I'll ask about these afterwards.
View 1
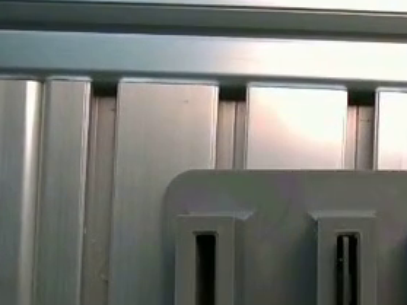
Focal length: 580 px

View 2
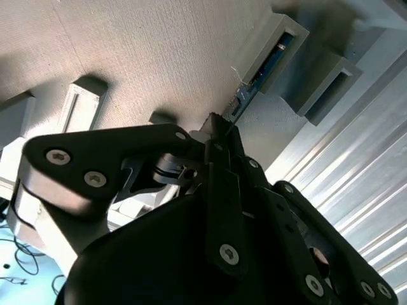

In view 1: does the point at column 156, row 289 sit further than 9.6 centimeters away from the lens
yep
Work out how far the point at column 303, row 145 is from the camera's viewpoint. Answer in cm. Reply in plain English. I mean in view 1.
17.5 centimeters, roughly.
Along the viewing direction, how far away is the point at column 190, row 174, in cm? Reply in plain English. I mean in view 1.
Somewhere near 17.5 centimeters.
